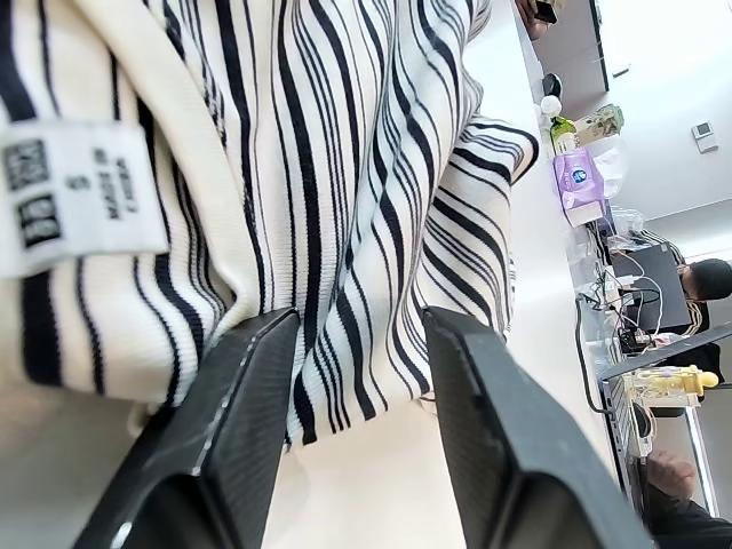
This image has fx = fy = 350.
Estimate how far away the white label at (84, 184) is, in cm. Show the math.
Physical size ~ 2.3 cm
Edges: (84, 120), (84, 254)
Apparent size = 254 - 120 = 134 px
Distance from the camera = focal length * physical size / apparent size = 350 * 2.3 / 134 = 6.0 cm
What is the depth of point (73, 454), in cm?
7.0
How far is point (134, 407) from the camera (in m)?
0.072
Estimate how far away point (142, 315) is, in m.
0.064
